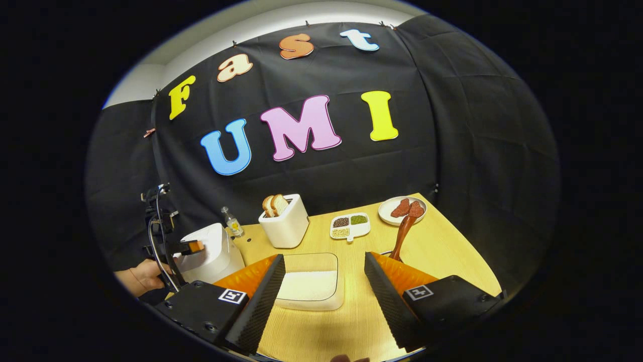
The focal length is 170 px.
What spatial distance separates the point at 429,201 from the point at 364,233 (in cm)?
64.8

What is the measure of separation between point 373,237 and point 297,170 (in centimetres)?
51.3

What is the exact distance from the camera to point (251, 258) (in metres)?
0.55

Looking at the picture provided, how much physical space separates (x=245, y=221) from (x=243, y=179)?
31.1cm

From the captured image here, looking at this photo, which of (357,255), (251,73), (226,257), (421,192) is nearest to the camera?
(226,257)

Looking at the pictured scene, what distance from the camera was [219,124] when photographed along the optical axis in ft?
2.32

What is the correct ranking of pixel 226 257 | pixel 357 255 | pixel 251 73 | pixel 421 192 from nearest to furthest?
pixel 226 257 < pixel 357 255 < pixel 251 73 < pixel 421 192

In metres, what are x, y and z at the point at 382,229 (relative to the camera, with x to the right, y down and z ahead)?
(0.220, 0.183, 0.538)

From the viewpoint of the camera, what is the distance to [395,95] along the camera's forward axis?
662 mm

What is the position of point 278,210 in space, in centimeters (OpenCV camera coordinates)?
(-15.7, 10.4, 56.4)

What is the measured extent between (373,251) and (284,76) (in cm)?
95.4

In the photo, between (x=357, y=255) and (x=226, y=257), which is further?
(x=357, y=255)

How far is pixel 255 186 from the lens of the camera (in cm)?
83.7

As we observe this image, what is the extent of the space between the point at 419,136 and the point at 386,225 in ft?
1.95

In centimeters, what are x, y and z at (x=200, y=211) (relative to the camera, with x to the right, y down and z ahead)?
(-77.9, 19.2, 80.8)

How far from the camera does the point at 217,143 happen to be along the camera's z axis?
2.437ft

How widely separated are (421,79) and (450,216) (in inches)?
38.56

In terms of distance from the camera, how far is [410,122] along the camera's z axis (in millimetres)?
713

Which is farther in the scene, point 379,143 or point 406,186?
point 406,186

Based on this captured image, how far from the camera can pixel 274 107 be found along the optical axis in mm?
694

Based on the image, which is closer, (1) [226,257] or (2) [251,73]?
(1) [226,257]

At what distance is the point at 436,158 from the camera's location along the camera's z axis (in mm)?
781

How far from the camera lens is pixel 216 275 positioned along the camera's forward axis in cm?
31.5
